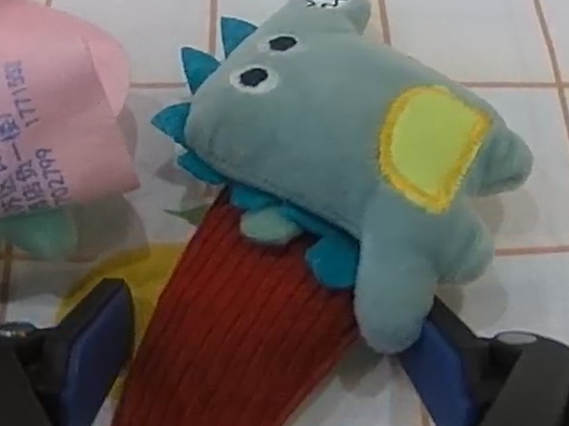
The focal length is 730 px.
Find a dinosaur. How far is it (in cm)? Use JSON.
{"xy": [355, 156], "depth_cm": 12.6}
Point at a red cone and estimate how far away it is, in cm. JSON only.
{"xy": [220, 340], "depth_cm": 13.0}
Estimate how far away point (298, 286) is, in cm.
13.3
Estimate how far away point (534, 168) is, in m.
0.182
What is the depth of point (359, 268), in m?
0.123
